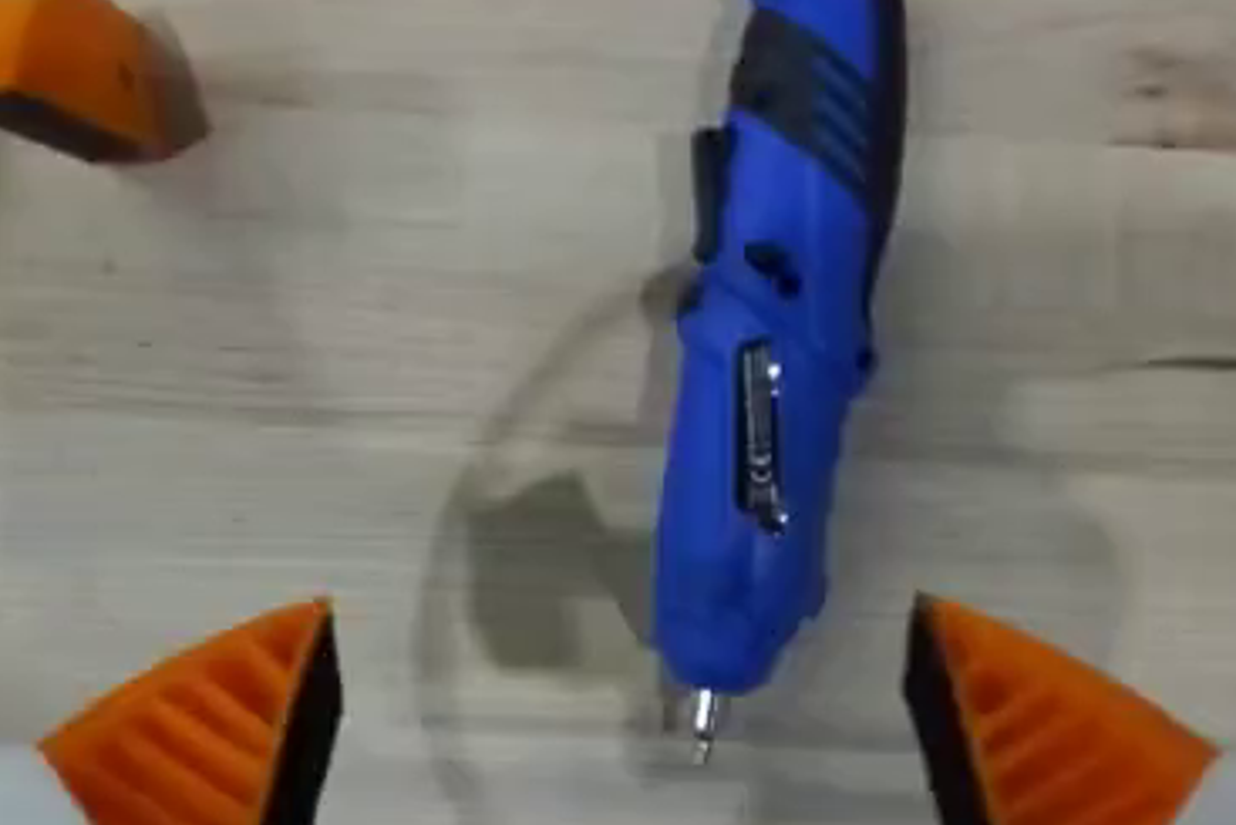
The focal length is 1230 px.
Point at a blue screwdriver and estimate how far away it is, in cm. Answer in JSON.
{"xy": [803, 153], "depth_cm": 31.2}
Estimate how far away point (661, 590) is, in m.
0.333
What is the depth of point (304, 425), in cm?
36.5
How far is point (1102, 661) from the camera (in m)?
0.369
